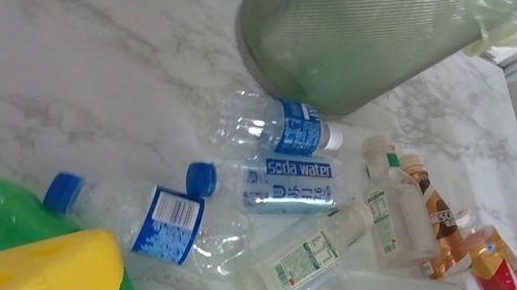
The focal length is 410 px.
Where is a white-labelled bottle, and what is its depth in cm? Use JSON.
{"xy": [403, 234], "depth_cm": 45.9}
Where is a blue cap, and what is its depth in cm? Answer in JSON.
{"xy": [63, 191], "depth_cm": 29.9}
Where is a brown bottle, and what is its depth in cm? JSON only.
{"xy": [454, 260], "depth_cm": 47.9}
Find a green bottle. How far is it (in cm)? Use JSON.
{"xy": [20, 221], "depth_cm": 27.0}
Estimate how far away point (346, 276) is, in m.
0.407
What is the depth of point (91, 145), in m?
0.356
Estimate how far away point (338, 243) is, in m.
0.400
